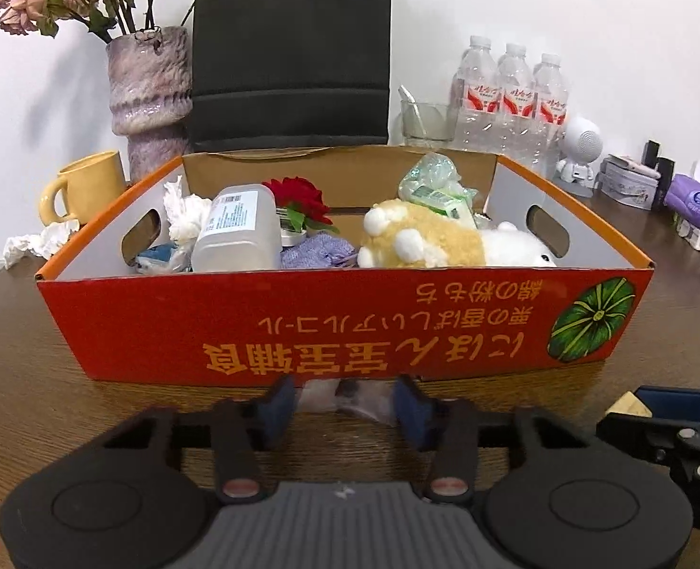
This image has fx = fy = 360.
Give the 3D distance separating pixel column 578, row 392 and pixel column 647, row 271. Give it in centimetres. ~7.9 centimetres
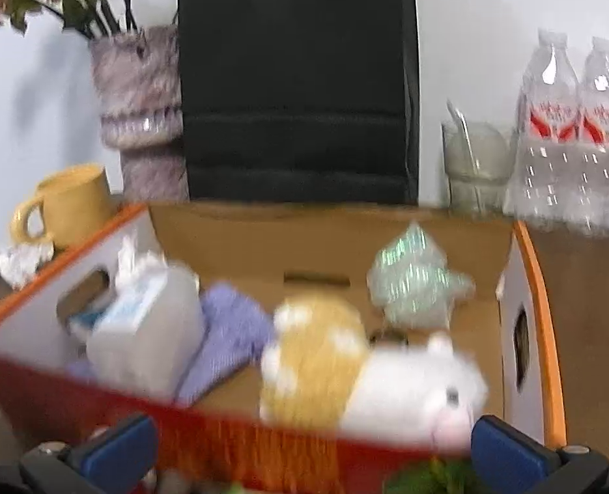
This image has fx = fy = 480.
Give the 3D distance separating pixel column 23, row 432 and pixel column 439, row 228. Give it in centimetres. ~33.8 centimetres
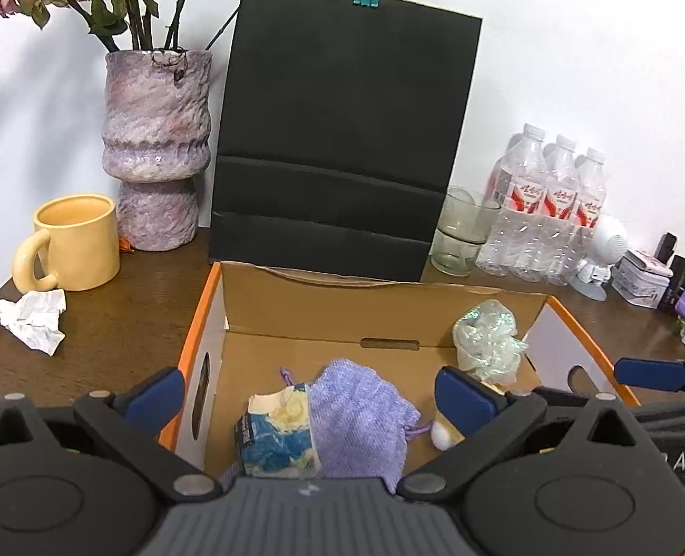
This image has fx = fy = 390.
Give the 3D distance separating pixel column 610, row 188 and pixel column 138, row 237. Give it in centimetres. ~73.3 centimetres
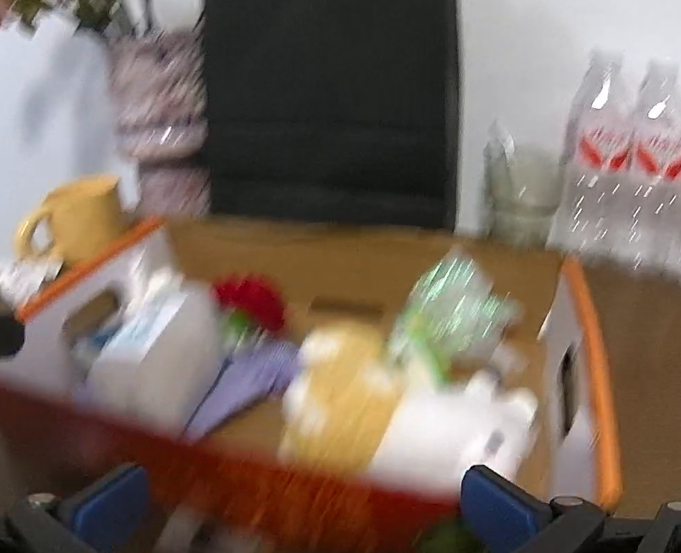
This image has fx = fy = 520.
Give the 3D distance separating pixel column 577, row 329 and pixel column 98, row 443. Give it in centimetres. ~26.2 centimetres
